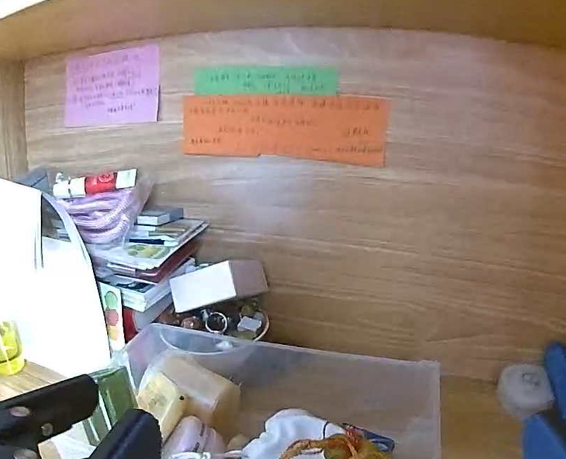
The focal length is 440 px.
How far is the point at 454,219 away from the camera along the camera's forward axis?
37.6 cm

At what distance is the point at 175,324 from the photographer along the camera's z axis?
40.6 centimetres

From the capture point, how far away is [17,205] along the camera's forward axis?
12.65 inches

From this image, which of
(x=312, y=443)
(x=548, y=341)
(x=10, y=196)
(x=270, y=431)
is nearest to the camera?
(x=312, y=443)

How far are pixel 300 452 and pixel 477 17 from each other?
30.8cm

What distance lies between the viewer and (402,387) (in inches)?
12.64

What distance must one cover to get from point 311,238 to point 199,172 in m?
0.137

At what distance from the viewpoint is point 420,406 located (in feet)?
1.053

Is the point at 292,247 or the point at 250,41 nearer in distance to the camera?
the point at 250,41

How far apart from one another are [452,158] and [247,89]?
0.201 meters

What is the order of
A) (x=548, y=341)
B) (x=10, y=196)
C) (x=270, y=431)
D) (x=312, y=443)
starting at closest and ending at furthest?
(x=312, y=443) < (x=270, y=431) < (x=10, y=196) < (x=548, y=341)

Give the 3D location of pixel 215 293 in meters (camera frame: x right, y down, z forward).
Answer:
(-0.062, 0.057, 0.391)

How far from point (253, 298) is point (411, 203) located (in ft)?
0.611

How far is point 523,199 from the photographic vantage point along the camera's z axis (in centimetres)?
34.8

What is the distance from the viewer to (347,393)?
0.337 m

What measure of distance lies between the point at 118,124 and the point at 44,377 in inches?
11.39

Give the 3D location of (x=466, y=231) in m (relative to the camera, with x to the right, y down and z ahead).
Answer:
(0.167, -0.001, 0.375)

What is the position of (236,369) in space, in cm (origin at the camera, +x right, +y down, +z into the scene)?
(-4.2, 12.0, 36.3)

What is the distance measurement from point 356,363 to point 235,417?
0.112m

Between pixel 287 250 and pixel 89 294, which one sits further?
pixel 287 250

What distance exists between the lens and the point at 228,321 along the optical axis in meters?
0.405

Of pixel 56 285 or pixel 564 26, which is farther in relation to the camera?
pixel 56 285

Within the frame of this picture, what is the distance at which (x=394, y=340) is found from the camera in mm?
423
